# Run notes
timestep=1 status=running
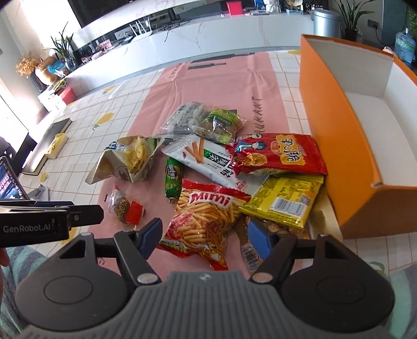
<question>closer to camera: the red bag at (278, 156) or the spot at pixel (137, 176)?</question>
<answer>red bag at (278, 156)</answer>
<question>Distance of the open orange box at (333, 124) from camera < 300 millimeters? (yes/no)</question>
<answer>Yes.</answer>
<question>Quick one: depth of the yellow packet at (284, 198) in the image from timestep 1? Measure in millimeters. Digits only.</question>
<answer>181</answer>
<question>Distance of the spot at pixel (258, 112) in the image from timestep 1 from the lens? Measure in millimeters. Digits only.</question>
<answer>307</answer>
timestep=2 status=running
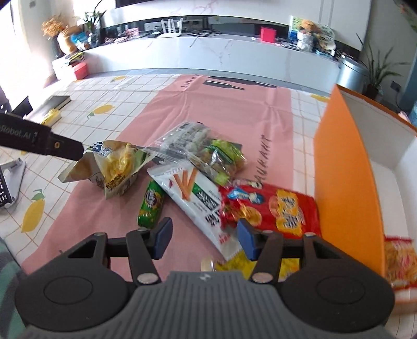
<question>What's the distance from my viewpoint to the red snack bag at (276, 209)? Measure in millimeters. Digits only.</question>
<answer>193</answer>
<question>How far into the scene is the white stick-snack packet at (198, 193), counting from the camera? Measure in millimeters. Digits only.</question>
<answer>219</answer>
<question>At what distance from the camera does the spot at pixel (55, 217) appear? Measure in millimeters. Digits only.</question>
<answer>212</answer>
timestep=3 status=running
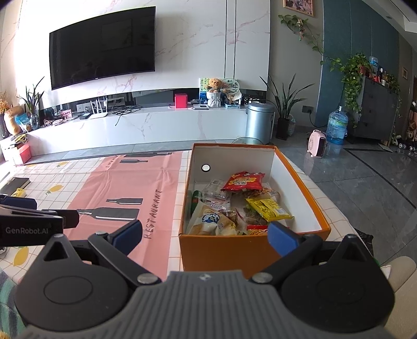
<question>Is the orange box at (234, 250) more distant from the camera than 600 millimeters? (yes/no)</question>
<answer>No.</answer>
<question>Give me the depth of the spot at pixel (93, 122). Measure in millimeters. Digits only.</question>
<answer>1606</answer>
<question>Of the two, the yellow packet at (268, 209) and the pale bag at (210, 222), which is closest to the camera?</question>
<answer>pale bag</answer>
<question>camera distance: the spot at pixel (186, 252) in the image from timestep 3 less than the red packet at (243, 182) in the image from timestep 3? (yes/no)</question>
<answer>Yes.</answer>
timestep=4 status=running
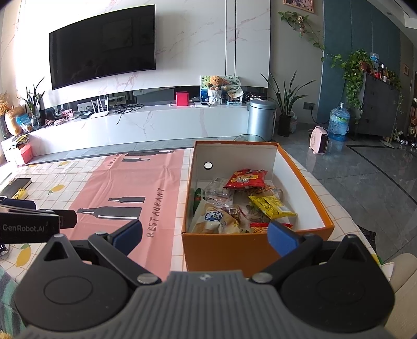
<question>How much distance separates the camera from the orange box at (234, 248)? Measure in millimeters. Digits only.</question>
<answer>237</answer>
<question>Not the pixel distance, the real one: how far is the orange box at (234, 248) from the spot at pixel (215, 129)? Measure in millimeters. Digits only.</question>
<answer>1699</answer>
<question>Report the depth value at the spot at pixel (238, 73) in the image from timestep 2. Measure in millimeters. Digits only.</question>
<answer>1460</answer>
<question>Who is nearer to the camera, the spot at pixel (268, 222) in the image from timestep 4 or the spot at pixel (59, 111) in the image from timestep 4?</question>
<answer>spot at pixel (268, 222) in the image from timestep 4</answer>
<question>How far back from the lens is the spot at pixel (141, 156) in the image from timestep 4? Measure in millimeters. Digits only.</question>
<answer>643</answer>
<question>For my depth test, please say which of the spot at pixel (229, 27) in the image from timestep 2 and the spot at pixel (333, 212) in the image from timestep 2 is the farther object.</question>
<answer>spot at pixel (229, 27) in the image from timestep 2</answer>
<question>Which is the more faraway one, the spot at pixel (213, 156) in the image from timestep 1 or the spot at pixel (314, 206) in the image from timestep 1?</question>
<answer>spot at pixel (213, 156) in the image from timestep 1</answer>
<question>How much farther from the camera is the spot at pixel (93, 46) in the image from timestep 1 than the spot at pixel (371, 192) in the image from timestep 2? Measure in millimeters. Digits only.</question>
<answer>1423</answer>
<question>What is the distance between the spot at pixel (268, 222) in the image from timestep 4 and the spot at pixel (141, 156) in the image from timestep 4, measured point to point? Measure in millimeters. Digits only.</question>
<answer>472</answer>
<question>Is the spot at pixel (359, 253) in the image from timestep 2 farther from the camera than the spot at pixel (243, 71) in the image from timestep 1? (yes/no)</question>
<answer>No.</answer>
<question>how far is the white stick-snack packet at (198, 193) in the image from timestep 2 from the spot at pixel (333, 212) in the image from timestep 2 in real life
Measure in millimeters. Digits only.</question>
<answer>148</answer>
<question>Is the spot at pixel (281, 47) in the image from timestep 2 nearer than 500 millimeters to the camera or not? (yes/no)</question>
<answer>No.</answer>
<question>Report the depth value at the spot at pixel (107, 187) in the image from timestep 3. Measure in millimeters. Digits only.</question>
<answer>500</answer>
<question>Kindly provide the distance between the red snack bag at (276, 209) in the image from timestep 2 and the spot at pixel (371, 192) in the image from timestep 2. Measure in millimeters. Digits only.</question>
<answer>103</answer>
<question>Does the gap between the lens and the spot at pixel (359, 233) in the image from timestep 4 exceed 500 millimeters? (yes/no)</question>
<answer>No.</answer>
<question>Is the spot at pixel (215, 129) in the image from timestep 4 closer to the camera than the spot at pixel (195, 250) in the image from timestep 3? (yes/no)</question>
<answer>No.</answer>
